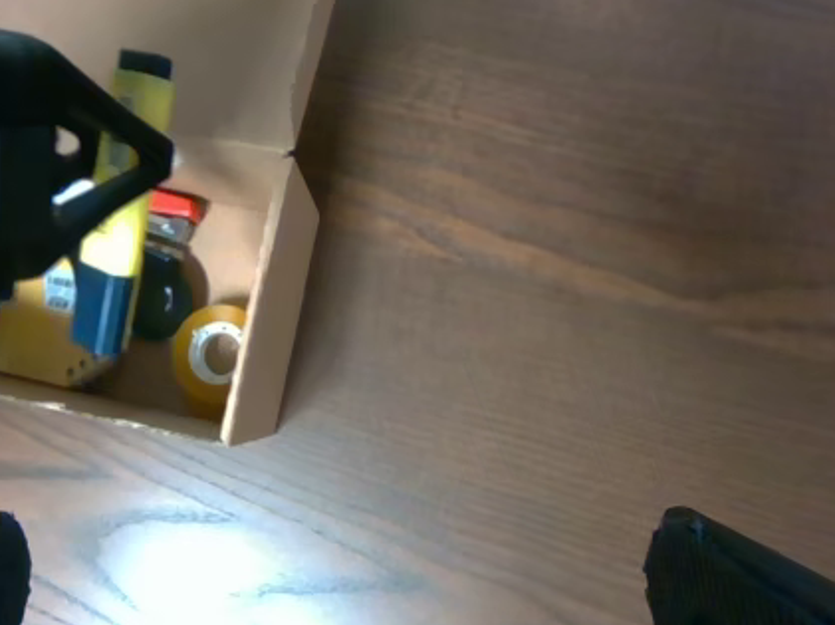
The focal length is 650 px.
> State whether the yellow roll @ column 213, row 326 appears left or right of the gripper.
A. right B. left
B
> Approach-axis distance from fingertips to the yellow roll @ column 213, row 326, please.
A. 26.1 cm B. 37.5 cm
A
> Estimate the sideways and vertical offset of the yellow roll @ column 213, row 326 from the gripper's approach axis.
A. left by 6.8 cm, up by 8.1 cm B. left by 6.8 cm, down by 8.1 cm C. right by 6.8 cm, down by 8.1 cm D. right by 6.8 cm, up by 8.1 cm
B
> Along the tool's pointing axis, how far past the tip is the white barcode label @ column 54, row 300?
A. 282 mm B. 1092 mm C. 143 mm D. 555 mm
A
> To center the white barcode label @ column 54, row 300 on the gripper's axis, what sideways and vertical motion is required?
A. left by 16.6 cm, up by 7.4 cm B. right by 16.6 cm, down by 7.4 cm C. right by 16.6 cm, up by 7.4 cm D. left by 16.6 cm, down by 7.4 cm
D
